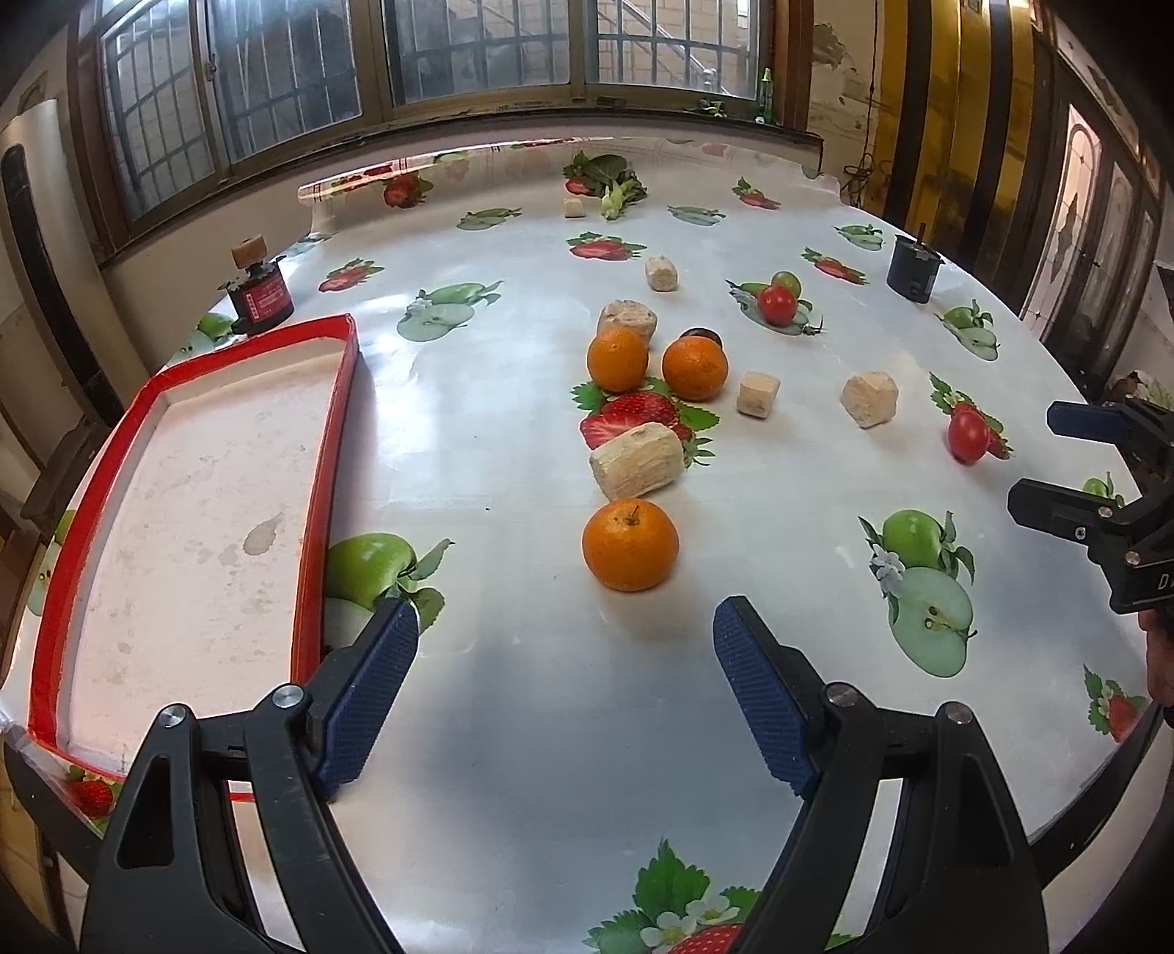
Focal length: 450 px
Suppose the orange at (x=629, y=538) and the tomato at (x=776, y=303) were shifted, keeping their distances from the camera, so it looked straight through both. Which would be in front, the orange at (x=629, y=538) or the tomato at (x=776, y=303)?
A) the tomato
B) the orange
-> B)
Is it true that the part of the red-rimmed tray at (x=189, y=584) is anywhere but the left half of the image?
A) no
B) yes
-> A)
